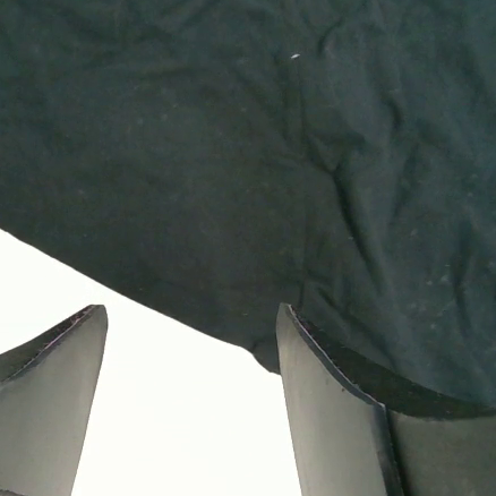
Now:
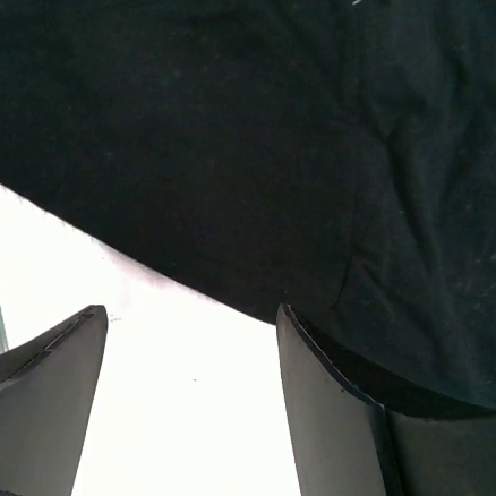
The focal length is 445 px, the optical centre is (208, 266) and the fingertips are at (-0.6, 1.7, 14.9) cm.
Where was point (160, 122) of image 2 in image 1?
[125, 163]
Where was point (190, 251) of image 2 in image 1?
[156, 278]
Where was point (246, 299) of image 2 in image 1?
[209, 321]
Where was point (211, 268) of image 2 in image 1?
[175, 292]
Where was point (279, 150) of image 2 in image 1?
[234, 184]
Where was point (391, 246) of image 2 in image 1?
[341, 269]
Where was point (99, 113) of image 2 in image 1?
[71, 157]
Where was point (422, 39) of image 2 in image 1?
[358, 85]
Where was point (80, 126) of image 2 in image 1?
[55, 168]
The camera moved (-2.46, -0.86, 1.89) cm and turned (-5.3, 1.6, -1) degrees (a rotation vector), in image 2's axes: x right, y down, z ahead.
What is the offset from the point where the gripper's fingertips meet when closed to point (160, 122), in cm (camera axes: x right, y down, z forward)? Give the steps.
Match in image 1: (125, 163)
Lens distortion: small
With the camera's turn undone = (125, 163) rotated by (5.3, -1.6, 1) degrees = (112, 116)
Shift in x = 112 - 160 = -48 px
Pixels from centre = 112 - 208 = -96 px
Depth = (focal length * move right - pixels from centre * move ahead) / shift = (445 * (-2.46) - (-96) * 1.89) / (-48) = (-1094.7 - (-181.44)) / (-48) = -913.26 / (-48) = 19.0 cm
Right of the camera = (x - centre x) * depth / focal length = (160 - 208) * 19.0 / 445 = -2.0 cm
Down from the camera = (y - centre y) * depth / focal length = (122 - 266) * 19.0 / 445 = -6.1 cm
From the fingertips = (right, down, depth) - fingertips = (-2.0, -6.1, 19.0) - (-0.6, 1.7, 14.9) = (-1.4, -7.8, 4.1) cm
Between the fingers? no
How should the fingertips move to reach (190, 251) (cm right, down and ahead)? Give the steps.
Match in image 1: (156, 278)
Lens distortion: small
With the camera's turn undone = (156, 278) rotated by (5.3, -1.6, 1) degrees = (143, 236)
Shift in x = 143 - 190 = -47 px
Pixels from centre = 143 - 208 = -65 px
Depth = (focal length * move right - pixels from centre * move ahead) / shift = (445 * (-2.46) - (-65) * 1.89) / (-47) = (-1094.7 - (-122.85)) / (-47) = -971.85 / (-47) = 20.7 cm
Right of the camera = (x - centre x) * depth / focal length = (190 - 208) * 20.7 / 445 = -0.8 cm
Down from the camera = (y - centre y) * depth / focal length = (251 - 266) * 20.7 / 445 = -0.7 cm
From the fingertips = (right, down, depth) - fingertips = (-0.8, -0.7, 20.7) - (-0.6, 1.7, 14.9) = (-0.2, -2.4, 5.8) cm
Between the fingers? no
